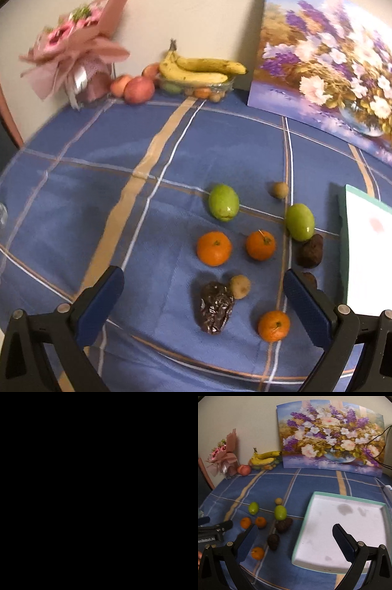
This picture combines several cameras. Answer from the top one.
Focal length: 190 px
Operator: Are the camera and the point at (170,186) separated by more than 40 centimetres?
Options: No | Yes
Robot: No
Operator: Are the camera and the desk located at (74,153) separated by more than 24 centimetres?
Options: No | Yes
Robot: Yes
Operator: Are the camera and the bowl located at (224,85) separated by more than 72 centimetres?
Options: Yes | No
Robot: No
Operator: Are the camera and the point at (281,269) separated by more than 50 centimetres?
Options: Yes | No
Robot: No
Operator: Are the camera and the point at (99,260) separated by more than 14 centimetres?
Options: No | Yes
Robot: Yes
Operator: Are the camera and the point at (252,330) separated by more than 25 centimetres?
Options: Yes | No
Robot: No
